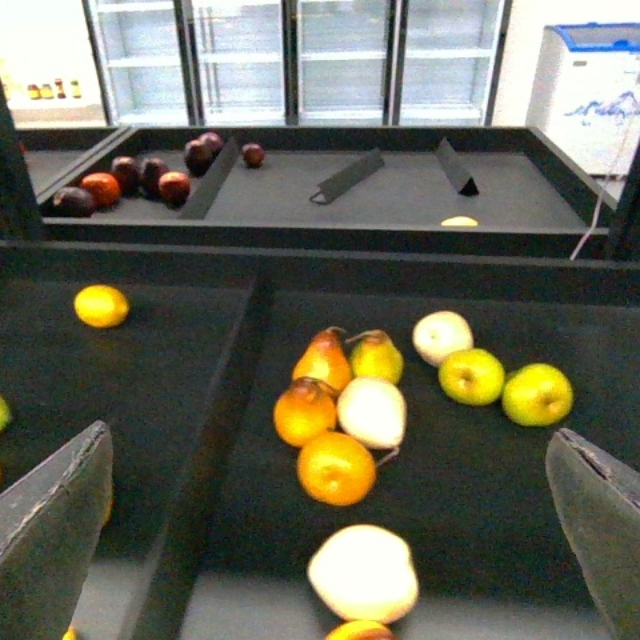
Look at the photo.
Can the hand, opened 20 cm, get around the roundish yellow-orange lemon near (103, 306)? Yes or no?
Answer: Yes.
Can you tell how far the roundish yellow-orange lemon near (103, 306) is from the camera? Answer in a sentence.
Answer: I'd estimate 85.7 cm.
